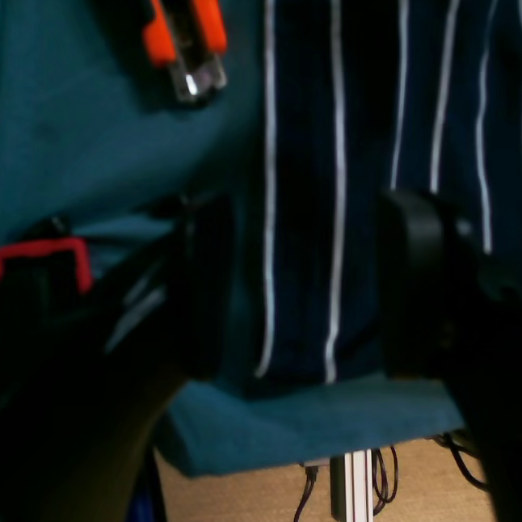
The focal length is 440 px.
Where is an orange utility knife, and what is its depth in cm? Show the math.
Pixel: (184, 27)
Edges: (143, 39), (224, 28)
Apparent size = √((224 − 143)² + (39 − 28)²) = 82 px
True size ≈ 3.0 cm
Distance = focal length × true size ÷ apparent size = 440 × 3.0 ÷ 82 = 16.1 cm
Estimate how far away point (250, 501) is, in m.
0.920
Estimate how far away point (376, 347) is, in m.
0.187
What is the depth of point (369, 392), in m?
0.189
